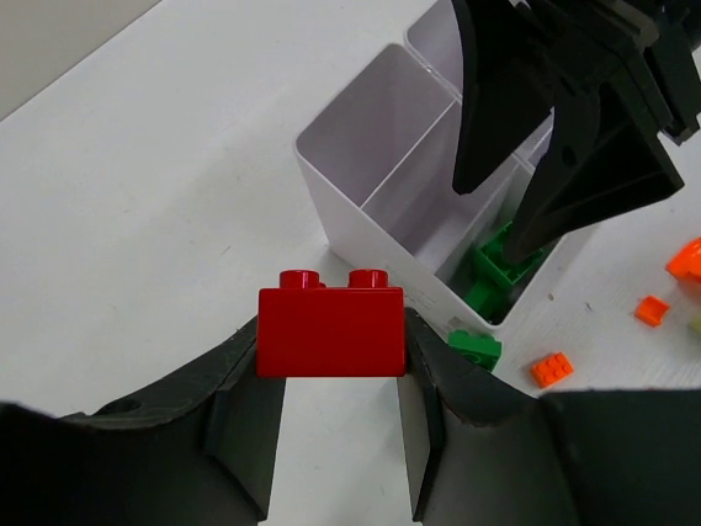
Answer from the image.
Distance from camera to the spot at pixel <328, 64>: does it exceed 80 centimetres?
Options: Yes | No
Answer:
No
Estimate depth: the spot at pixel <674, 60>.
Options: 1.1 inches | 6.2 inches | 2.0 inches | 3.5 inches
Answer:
6.2 inches
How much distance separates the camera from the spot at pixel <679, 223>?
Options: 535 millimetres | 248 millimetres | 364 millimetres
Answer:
364 millimetres
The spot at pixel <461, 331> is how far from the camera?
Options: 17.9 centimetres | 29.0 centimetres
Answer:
29.0 centimetres
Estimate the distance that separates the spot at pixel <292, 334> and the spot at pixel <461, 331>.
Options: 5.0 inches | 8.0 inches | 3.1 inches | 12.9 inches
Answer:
8.0 inches
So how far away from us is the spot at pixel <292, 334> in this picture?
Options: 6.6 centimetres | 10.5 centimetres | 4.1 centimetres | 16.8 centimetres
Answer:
10.5 centimetres
